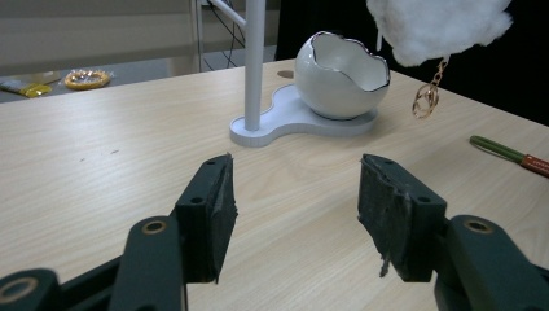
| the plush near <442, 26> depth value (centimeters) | 23.6 |
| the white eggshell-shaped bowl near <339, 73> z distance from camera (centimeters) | 34.1 |
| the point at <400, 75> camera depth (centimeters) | 64.7 |
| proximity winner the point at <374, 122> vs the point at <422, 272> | point at <422, 272> |
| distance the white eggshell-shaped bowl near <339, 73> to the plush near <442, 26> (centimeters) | 12.2 |
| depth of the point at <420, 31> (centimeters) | 23.5 |
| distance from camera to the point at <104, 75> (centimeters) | 202.8 |
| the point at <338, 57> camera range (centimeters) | 42.8 |
